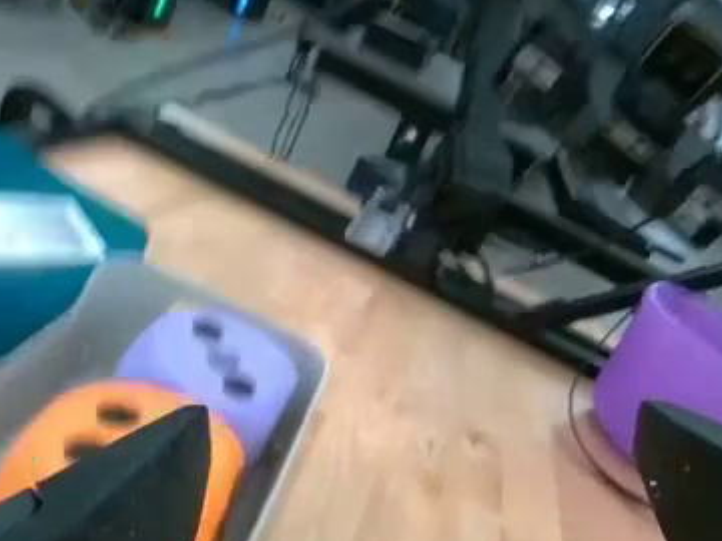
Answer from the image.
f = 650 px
How far away from the viewer does point (23, 1) sit?
Answer:
157.5 in
Depth reading at point (492, 457)?
Answer:
19.5 in
Would you say point (225, 199) is behind point (714, 7), depth-wise, from the camera's view? Return a boolean.
Answer:
true
Find the depth of point (159, 465).
Answer:
3.3 in
Is point (175, 23) or point (484, 381) the nearer one?
Answer:
point (484, 381)
how far away is point (484, 381) from point (23, 1)
Answer:
172.8 in
I'm wondering how far point (492, 457) is from point (714, 7).
Answer:
14.0 in
